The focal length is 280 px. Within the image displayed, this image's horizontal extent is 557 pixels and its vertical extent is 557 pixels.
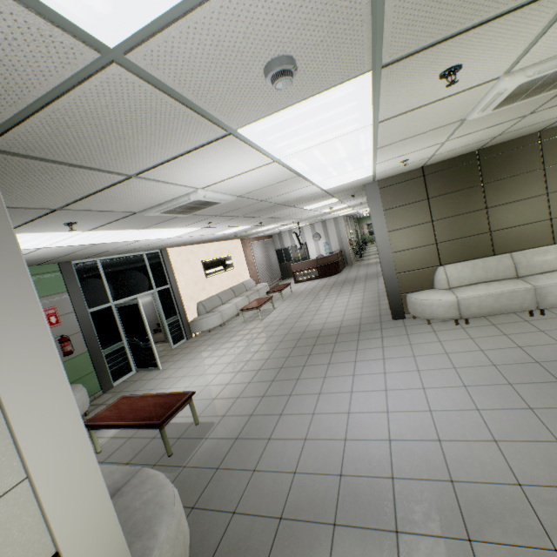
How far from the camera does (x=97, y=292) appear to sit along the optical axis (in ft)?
23.6

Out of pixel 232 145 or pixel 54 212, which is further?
pixel 54 212

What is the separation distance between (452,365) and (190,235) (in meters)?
6.60

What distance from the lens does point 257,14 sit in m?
1.07

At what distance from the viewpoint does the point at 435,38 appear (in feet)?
4.97

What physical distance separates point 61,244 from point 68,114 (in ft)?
13.1

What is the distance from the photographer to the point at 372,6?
3.91ft

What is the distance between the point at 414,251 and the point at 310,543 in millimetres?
5665

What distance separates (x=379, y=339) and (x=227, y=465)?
150 inches

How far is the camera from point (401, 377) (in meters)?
4.29

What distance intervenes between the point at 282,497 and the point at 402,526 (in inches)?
43.7

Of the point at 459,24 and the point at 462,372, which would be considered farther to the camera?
the point at 462,372

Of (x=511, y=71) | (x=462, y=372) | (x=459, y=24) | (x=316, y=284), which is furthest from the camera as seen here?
(x=316, y=284)

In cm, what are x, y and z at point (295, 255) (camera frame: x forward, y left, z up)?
(1908, -116, 158)

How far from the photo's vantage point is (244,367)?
619 cm

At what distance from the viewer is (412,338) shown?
217 inches

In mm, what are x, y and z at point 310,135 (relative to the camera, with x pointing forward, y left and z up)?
(2467, -281, 1268)

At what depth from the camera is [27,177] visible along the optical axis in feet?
6.24

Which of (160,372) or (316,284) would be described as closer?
(160,372)

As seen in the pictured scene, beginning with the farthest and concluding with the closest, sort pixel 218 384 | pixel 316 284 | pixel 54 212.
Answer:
pixel 316 284 > pixel 218 384 > pixel 54 212

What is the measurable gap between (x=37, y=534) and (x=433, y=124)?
4516mm

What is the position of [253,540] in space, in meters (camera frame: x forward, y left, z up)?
(2.43, 0.22, -2.28)

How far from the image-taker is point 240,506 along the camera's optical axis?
2791mm
